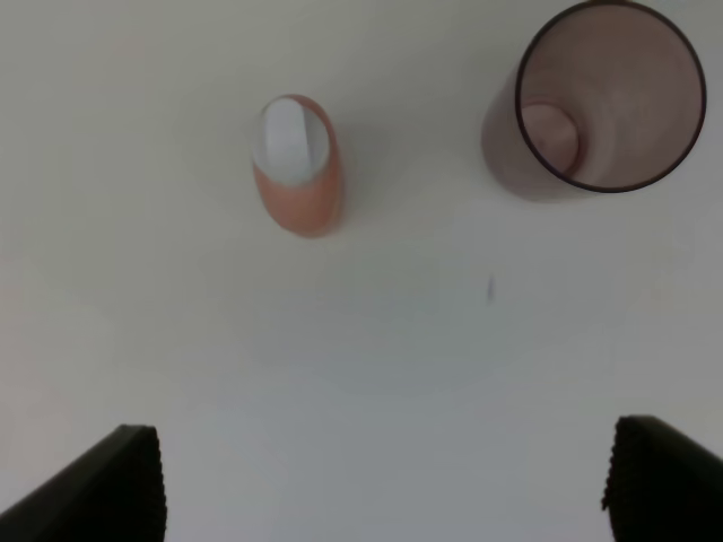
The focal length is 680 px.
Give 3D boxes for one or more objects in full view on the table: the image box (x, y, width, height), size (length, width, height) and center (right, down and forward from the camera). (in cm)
- orange bottle: [253, 95, 90, 142]; [4.5, 3.0, 11.5]; [-2.3, -3.8, 29.1] cm

